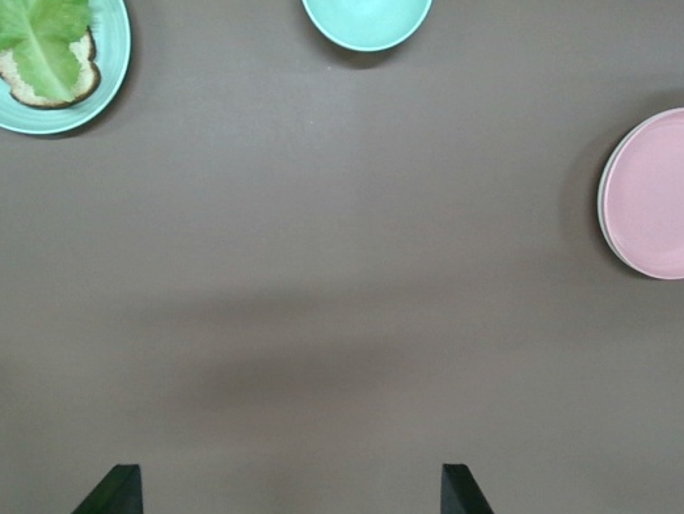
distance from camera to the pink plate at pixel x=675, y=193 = 62.4 cm.
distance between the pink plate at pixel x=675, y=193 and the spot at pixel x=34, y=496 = 87.2 cm.
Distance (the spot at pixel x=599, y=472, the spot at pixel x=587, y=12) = 58.3 cm.
